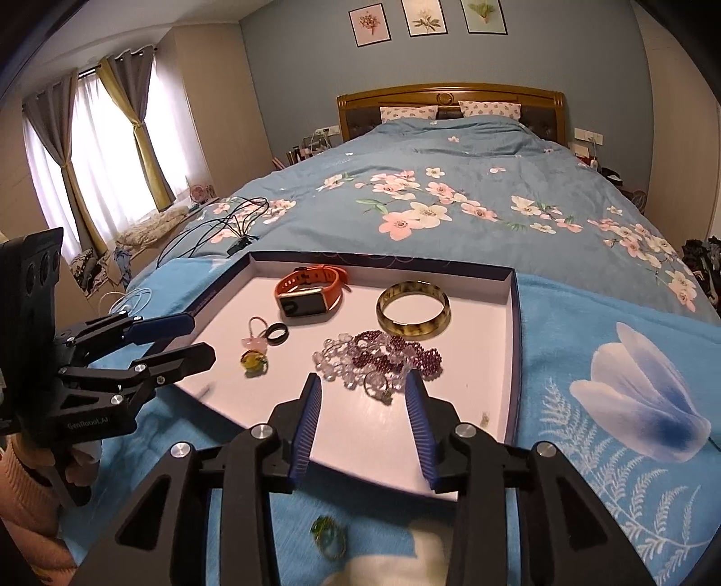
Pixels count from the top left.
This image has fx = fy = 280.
Q: How far is the surface at 344,225 from me, looking through this camera, in cm? Digits only.
A: 50.7
Q: which is nearer, the surface at 282,482 or the surface at 285,129
A: surface at 282,482
Q: Is the surface at 191,418 less than 30 centimetres from the camera? True or false?
A: true
Q: Need depth of the surface at 525,224 from the camera. Use cm. Digits only.
A: 48.9
Q: Which of these two is further from the camera: the surface at 464,141, the surface at 130,300?
A: surface at 464,141
Q: Checking: how far is the surface at 191,418 from the surface at 344,225, in cm? Digits only.
A: 42.4
Q: Give an estimate of the distance between the surface at 464,141 and the surface at 525,224. Use cm. Digits only.
A: 111.3
